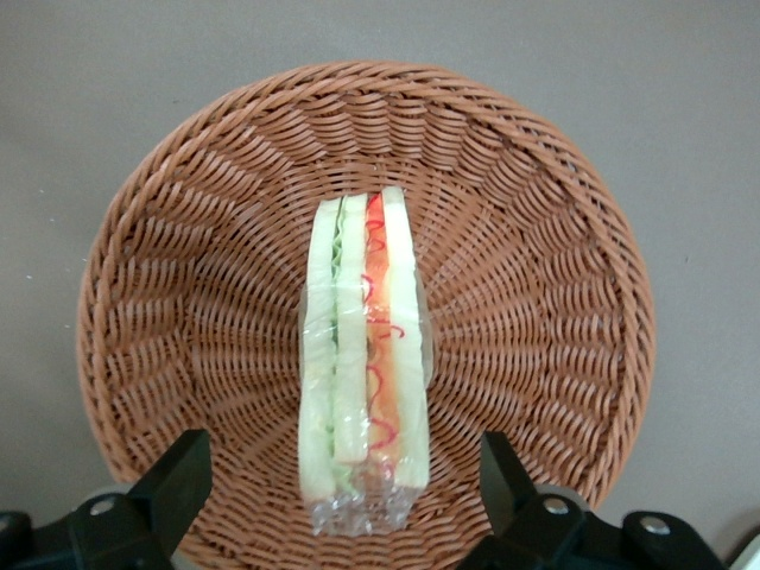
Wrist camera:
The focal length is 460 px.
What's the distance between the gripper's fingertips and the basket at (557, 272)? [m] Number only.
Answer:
0.158
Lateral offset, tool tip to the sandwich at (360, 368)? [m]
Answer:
right by 0.003
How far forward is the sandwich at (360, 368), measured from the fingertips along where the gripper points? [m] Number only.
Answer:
0.023
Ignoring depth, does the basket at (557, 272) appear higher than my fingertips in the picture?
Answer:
yes
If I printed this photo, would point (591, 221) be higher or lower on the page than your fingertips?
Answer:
higher
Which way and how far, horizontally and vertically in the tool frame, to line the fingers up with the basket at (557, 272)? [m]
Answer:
right by 0.111, then up by 0.046
